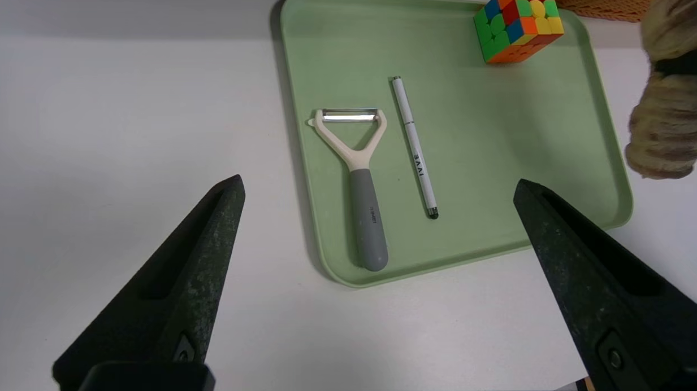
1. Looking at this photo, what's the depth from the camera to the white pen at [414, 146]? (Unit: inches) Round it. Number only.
13
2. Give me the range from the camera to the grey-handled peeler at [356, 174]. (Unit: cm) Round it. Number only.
31
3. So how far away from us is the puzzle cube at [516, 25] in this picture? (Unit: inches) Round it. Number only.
14
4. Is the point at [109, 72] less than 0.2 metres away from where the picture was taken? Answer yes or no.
no
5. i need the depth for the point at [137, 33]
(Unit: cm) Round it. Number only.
29
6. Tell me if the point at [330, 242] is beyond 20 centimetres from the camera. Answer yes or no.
yes
